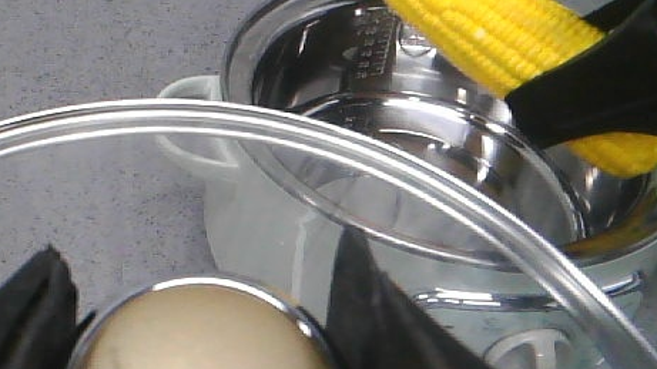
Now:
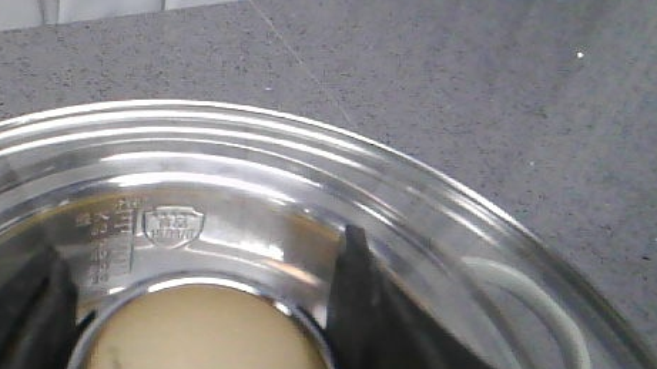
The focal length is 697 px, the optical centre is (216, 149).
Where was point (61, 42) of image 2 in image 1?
out of view
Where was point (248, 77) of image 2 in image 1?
out of view
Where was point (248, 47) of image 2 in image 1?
out of view
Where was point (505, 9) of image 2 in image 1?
out of view
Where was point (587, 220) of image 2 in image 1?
out of view
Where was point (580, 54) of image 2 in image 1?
out of view
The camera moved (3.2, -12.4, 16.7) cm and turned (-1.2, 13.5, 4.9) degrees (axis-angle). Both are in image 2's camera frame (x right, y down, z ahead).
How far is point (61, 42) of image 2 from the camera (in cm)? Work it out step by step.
In image 1: out of view, so can't triangulate
Depth by eye ~ 56.4 cm
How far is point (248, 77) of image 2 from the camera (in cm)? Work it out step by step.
In image 1: out of view, so can't triangulate
Depth by eye ~ 56.0 cm
